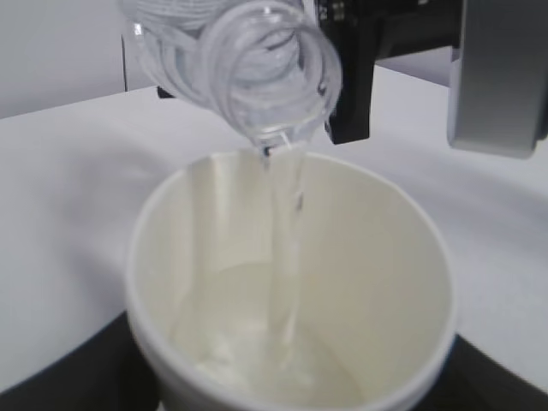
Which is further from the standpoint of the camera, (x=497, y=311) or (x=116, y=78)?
(x=116, y=78)

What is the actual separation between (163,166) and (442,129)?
0.311 metres

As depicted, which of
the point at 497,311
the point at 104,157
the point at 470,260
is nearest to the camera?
the point at 497,311

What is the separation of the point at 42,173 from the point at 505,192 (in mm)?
357

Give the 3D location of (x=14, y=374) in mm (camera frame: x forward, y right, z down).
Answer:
(164, -101, 71)

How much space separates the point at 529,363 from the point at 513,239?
114 mm

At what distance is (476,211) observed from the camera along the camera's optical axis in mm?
321

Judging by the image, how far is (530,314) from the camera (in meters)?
0.232

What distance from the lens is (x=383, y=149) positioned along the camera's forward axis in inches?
15.66

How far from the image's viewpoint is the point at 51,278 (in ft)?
0.682

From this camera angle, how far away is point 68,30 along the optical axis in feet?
1.234

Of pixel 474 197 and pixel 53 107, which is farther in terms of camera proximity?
pixel 53 107

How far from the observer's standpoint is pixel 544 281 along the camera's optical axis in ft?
0.851

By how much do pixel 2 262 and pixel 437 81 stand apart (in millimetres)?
643

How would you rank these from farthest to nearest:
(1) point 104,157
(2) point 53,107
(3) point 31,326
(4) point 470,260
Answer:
(2) point 53,107, (1) point 104,157, (4) point 470,260, (3) point 31,326

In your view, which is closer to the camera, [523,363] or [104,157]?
[523,363]

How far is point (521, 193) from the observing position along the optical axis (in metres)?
0.357

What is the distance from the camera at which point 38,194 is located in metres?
0.264

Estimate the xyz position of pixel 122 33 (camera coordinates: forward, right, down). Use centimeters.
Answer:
(42.0, -15.0, -15.6)

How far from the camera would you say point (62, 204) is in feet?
0.853

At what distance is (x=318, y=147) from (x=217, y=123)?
0.098m

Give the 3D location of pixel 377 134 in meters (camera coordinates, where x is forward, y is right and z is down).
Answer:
(0.430, 0.105, -0.059)

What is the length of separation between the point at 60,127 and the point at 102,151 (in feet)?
0.184
